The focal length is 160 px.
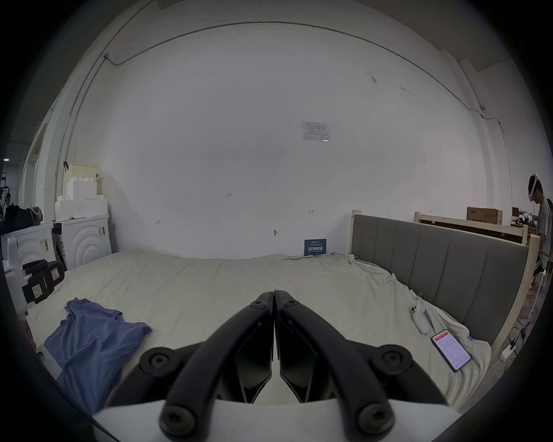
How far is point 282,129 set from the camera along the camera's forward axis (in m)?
1.129

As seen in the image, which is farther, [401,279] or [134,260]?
[134,260]

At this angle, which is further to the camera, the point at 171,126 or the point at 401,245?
the point at 171,126

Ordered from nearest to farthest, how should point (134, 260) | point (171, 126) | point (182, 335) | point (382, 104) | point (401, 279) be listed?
point (182, 335) < point (401, 279) < point (134, 260) < point (171, 126) < point (382, 104)

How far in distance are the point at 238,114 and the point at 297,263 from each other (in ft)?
3.903

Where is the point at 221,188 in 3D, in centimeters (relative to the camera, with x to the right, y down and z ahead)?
(-40.8, -24.0, 114.8)

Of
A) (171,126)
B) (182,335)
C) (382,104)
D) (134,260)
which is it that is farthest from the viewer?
(382,104)

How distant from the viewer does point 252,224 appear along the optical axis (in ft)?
3.905

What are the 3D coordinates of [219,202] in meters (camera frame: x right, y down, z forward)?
(-0.428, -0.143, 1.157)

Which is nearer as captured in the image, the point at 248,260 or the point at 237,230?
the point at 248,260

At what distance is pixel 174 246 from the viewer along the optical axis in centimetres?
116.1

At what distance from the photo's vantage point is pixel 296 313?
0.075 metres

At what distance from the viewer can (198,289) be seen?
0.654 m

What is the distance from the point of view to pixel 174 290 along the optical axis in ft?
1.997

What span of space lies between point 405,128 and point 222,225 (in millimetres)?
2030

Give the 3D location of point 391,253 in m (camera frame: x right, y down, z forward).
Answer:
(0.571, 0.158, 0.682)

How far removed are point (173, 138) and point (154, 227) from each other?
76.6 centimetres

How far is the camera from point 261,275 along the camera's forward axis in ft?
2.760

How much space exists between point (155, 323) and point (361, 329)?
0.673 meters

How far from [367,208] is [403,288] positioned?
84.8 cm

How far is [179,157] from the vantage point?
1093 millimetres

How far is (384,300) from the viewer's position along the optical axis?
0.501 m

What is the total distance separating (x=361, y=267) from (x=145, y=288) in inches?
44.11
